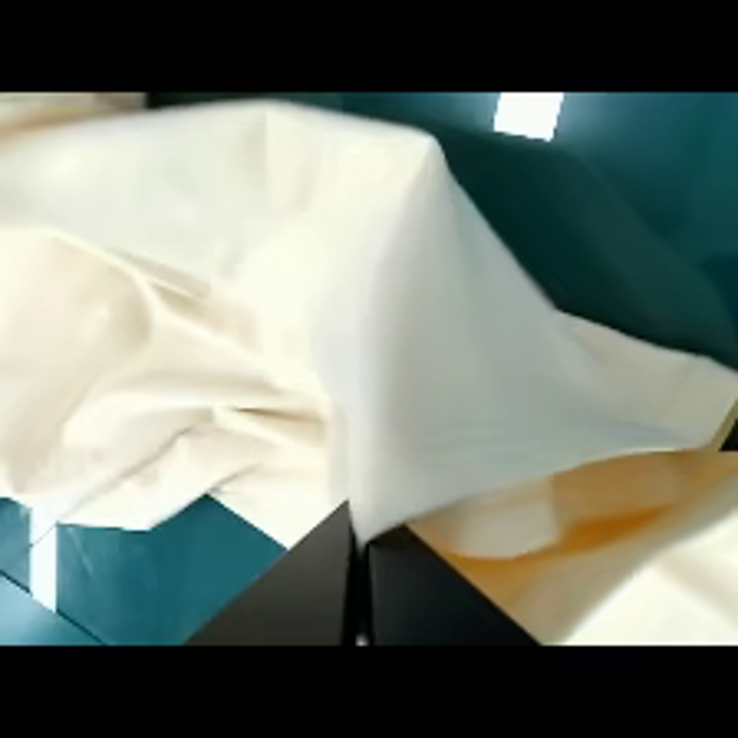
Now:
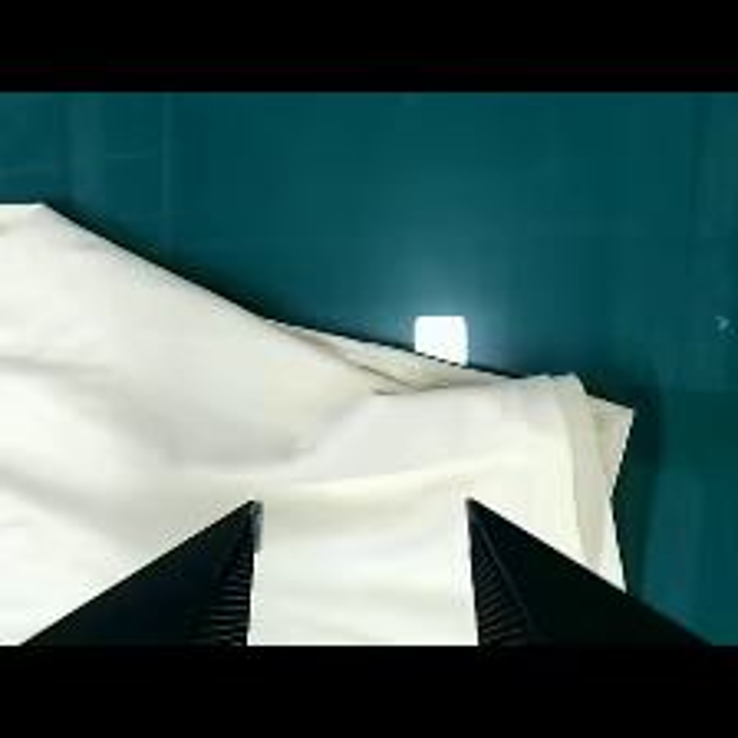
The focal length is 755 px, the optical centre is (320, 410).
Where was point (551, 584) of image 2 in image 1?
on the gripper
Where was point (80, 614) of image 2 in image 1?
on the gripper
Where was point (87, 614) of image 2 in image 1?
on the gripper
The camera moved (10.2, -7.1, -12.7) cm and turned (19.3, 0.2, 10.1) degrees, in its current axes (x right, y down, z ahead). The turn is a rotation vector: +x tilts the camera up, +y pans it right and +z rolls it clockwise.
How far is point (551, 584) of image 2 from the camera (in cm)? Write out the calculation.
Match in image 1: it moves with the camera, so can't triangulate
Estimated depth ≈ 12.1 cm
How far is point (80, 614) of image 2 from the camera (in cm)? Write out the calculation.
Match in image 1: it moves with the camera, so can't triangulate
Estimated depth ≈ 11.3 cm
